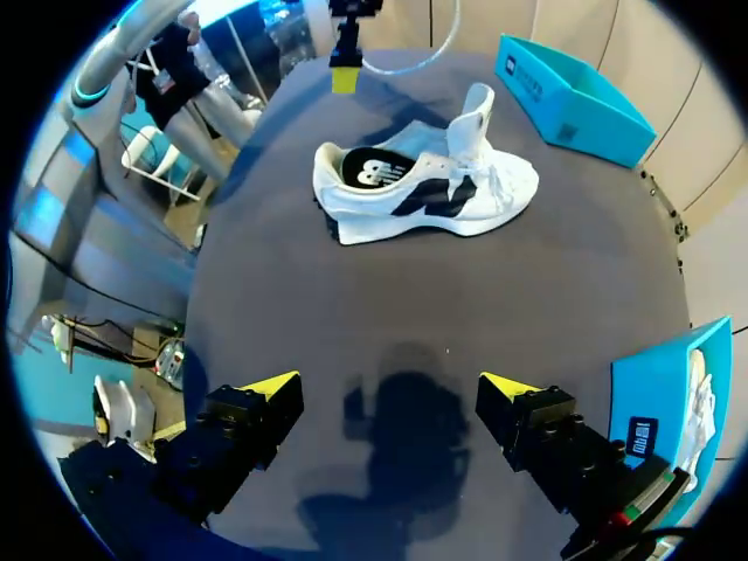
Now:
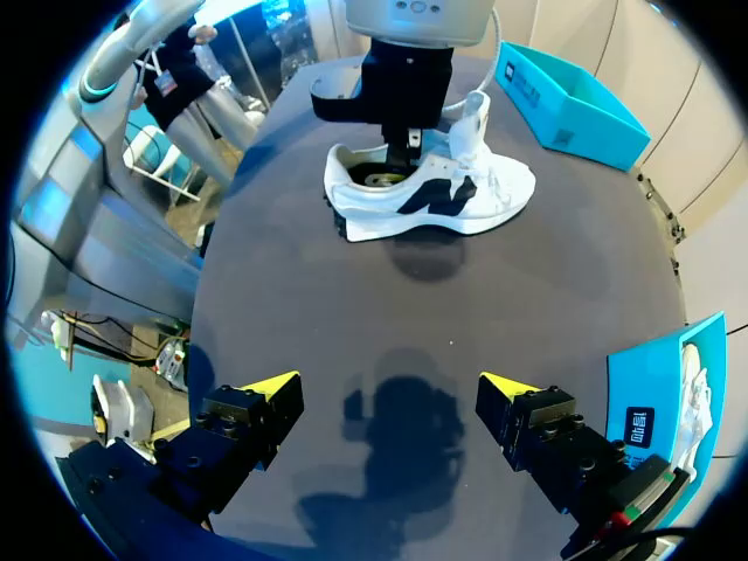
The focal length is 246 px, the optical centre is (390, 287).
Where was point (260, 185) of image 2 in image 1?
[253, 185]
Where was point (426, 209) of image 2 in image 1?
[422, 211]
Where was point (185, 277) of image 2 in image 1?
[182, 279]
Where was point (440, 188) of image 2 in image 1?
[437, 188]
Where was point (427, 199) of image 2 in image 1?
[423, 200]
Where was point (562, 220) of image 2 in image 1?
[566, 219]
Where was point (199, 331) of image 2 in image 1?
[193, 332]
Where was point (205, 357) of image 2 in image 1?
[196, 358]
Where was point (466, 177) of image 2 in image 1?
[466, 176]
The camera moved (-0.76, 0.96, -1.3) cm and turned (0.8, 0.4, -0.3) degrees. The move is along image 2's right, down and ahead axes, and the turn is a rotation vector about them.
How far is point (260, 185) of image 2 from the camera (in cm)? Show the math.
In image 1: (253, 185)
Lens distortion: too large to triangulate
Estimated depth ~ 38.3 cm
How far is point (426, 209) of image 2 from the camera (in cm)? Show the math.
In image 1: (422, 211)
Lens distortion: small
Corrected for the turn = (422, 211) rotated by (-0.8, -0.4, 0.3) degrees = (421, 215)
Shift in y = 215 - 209 = 6 px, too small to triangulate
Estimated depth ~ 28.3 cm
